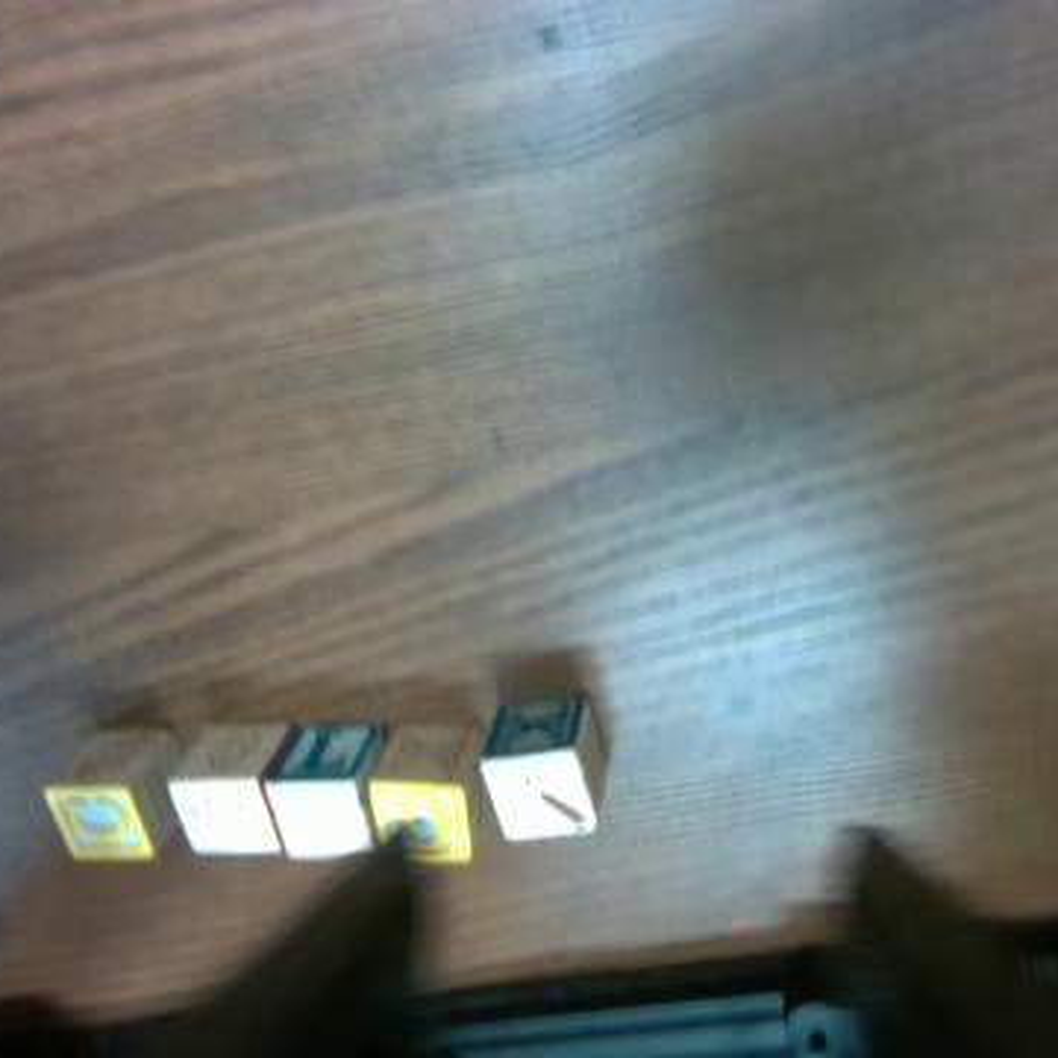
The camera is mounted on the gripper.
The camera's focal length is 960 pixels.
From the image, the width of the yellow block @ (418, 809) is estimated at 0.030 meters.
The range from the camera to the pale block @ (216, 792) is 0.296 meters.
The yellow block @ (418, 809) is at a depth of 0.291 meters.
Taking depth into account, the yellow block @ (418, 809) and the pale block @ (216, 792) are 0.065 meters apart.
